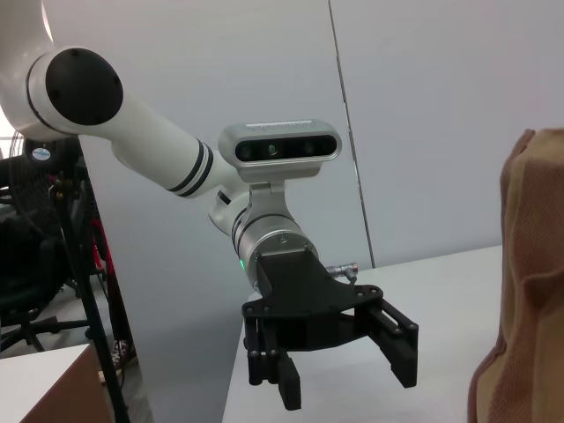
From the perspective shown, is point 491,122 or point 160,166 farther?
point 491,122

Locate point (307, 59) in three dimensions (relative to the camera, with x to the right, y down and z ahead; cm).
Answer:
(3.2, -24.4, 84.9)

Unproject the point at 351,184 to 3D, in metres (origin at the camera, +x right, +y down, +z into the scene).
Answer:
(0.106, -0.048, 0.894)

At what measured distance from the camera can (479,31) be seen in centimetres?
81.5

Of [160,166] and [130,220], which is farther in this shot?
[130,220]

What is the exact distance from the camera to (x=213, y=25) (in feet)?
2.78

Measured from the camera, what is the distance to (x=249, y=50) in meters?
0.85

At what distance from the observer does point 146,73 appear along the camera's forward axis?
2.859 feet

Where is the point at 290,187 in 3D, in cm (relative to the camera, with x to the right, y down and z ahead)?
(0.4, -4.3, 90.1)

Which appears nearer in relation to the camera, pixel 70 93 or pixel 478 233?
pixel 70 93

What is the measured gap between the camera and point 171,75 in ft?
2.86

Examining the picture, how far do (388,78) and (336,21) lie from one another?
0.12 m

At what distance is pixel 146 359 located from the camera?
0.97m

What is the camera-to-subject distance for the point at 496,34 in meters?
0.81

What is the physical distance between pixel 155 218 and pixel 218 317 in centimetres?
20.7

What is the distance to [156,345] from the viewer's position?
3.170 feet

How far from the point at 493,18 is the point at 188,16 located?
46.7 centimetres

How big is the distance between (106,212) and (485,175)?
0.63m

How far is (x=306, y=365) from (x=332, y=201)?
1.092ft

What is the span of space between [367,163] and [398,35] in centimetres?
20.2

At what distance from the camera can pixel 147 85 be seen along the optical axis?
0.88 m
